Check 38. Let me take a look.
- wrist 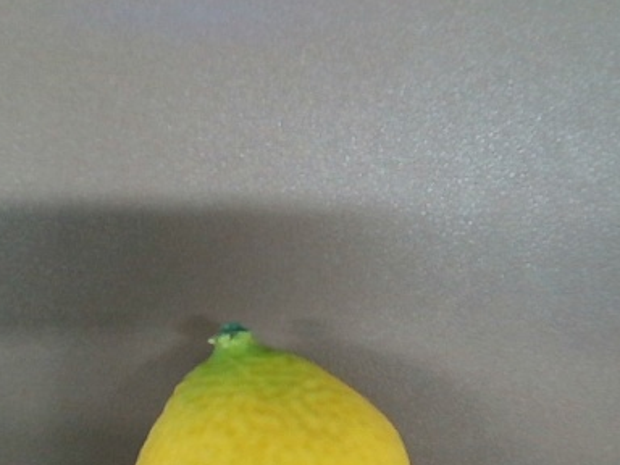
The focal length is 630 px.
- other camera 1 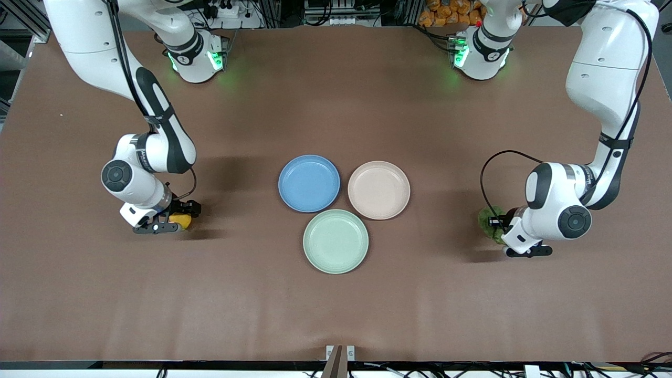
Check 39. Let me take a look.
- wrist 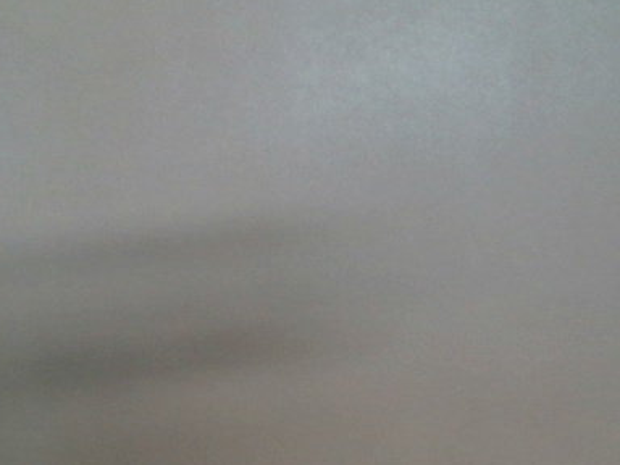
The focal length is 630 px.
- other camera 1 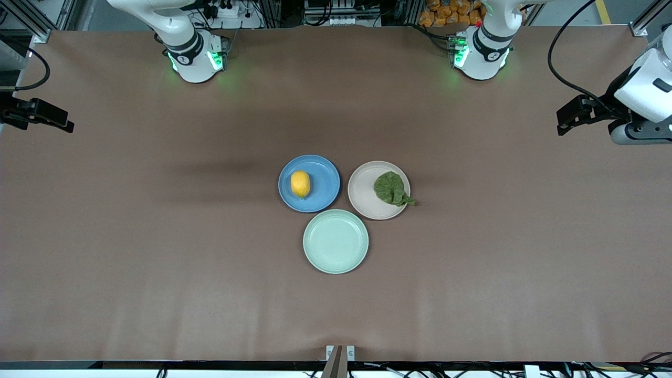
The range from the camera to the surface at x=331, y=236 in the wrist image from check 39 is 23.2 inches.
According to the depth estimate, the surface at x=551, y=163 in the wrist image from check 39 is 22.8 inches from the camera.
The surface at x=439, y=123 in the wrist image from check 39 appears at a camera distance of 22.6 inches.
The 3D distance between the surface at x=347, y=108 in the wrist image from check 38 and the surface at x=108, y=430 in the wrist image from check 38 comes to 3.8 inches.
